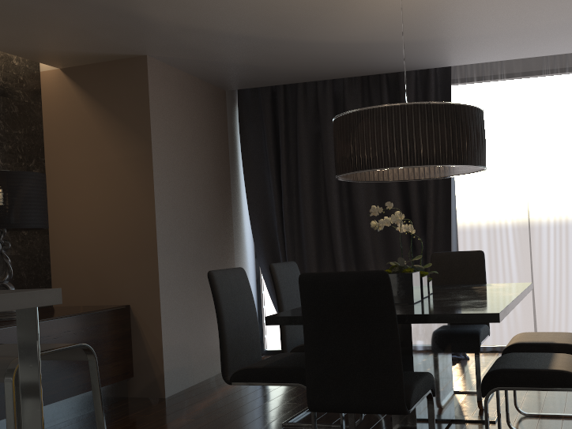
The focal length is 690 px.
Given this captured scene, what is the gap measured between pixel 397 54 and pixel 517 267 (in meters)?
2.19

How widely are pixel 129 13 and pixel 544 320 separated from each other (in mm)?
4161

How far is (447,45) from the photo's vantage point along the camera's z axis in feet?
16.9

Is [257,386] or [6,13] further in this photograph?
[257,386]

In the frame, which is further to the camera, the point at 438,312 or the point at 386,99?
the point at 386,99

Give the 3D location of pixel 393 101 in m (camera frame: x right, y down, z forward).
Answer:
(0.98, -1.03, 6.28)

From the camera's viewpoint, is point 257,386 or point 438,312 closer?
point 438,312

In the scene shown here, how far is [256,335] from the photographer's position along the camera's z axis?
3792 millimetres

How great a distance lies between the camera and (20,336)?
1.89m

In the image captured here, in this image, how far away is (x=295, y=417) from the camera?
13.9 feet

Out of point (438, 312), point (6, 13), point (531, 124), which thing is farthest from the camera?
point (531, 124)

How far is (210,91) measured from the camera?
6.20 metres

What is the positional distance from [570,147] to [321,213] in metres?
2.31

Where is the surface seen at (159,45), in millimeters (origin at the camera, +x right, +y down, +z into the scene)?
(-863, -1172, 5008)

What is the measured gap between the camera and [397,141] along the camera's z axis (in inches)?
129

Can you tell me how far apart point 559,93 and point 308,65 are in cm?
223

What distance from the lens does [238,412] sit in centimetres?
452

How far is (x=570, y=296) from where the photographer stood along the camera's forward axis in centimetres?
587

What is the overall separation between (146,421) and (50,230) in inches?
73.5

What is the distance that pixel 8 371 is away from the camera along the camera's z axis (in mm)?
2034

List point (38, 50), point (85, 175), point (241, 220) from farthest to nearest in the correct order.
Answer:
point (241, 220) → point (85, 175) → point (38, 50)

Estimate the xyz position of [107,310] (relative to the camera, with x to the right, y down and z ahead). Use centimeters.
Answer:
(-125, 68, 505)

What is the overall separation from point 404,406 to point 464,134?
4.59 ft
